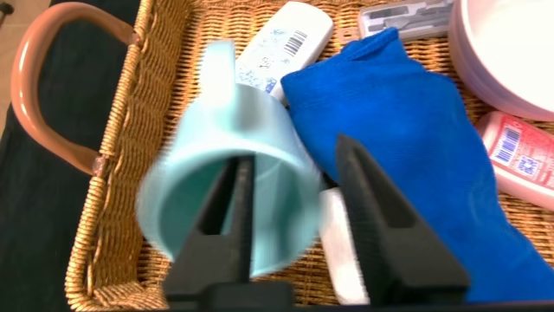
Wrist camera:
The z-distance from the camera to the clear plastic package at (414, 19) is 9.5in.
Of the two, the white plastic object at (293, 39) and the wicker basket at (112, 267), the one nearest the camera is the wicker basket.
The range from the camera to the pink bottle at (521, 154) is 7.4in.
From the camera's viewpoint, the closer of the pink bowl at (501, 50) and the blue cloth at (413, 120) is the blue cloth.
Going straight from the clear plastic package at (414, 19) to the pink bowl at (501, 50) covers 2.8in.
